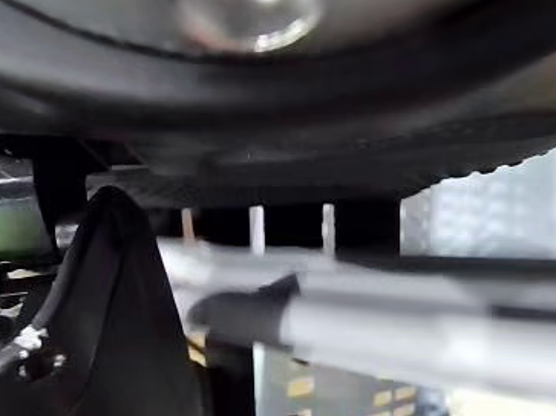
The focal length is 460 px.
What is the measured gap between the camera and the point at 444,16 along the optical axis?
0.052 m

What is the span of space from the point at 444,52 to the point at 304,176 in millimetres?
26

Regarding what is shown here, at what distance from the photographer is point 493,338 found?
7.2 cm

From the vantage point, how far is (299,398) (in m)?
0.217

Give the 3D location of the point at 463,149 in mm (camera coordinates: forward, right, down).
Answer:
(69, 25, -8)

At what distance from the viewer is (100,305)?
0.056 metres

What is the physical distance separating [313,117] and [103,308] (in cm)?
3.5

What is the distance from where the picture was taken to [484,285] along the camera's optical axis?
7.6 centimetres

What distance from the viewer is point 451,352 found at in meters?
0.073

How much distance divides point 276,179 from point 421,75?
0.088ft

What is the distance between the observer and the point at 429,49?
2.07 inches

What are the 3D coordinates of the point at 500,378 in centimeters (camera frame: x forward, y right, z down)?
(7.0, 3.2, 2.5)

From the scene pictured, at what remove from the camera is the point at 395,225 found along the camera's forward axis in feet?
0.332

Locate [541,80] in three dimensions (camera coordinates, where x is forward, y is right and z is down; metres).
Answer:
(0.057, 0.028, -0.013)

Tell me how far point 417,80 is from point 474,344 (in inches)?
1.63

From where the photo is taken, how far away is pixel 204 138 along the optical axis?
0.178ft

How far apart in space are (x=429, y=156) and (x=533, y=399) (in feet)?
0.124
